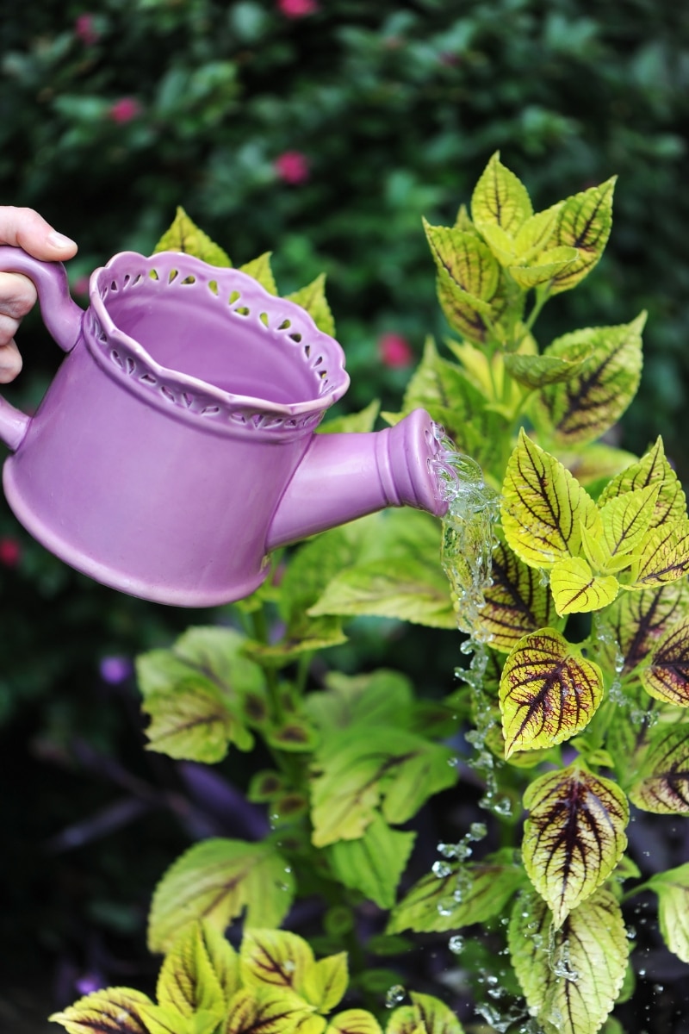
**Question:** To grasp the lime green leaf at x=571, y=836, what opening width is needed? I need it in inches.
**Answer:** Around 2.0 inches, I'd say.

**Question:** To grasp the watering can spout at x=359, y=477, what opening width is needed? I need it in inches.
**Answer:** Around 1.6 inches, I'd say.

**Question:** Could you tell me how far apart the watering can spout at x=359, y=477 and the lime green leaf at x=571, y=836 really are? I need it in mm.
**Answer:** My estimate is 204 millimetres.

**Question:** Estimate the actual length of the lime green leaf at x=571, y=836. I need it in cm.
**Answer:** close to 7.9 centimetres

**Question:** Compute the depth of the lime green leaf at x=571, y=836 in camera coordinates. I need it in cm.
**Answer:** Roughly 83.3 centimetres.

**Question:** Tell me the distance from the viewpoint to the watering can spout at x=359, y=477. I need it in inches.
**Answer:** It's 33.2 inches away.

